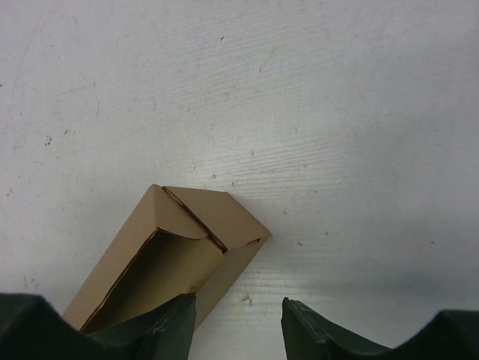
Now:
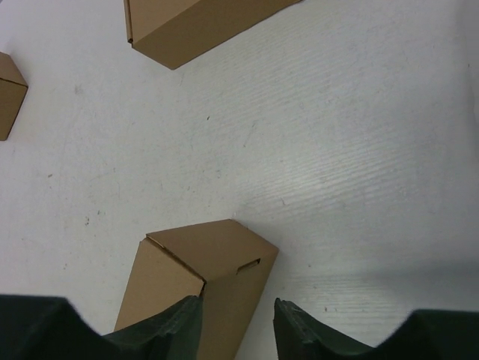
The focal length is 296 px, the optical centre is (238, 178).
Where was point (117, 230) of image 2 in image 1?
[89, 152]
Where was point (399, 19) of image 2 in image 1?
out of view
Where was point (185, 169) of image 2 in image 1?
[188, 89]
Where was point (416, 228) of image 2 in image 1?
[423, 158]
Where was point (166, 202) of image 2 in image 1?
[158, 123]
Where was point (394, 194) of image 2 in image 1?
[407, 127]
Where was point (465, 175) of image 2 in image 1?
[472, 114]
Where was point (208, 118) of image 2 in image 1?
[222, 38]
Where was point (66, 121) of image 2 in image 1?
[30, 23]
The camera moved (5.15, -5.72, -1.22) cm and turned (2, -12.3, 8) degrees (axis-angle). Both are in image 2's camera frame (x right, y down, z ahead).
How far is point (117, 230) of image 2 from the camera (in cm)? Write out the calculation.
Match in image 1: (89, 152)
Lens distortion: small
Corrected for the turn = (89, 152) rotated by (-2, 12.3, -8) degrees = (161, 179)
Parallax in y = 179 − 230 = -51 px
Pixels from centre = 179 − 178 = 1 px
Depth = (focal length × move down − pixels from centre × move ahead) / parallax = (296 × (-5.72) − 1 × (-1.22)) / (-51) = (-1693.12 − (-1.22)) / (-51) = -1691.9 / (-51) = 33.2 cm
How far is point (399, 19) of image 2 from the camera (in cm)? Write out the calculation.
Match in image 1: out of view, so can't triangulate
Depth by eye ≈ 18.7 cm
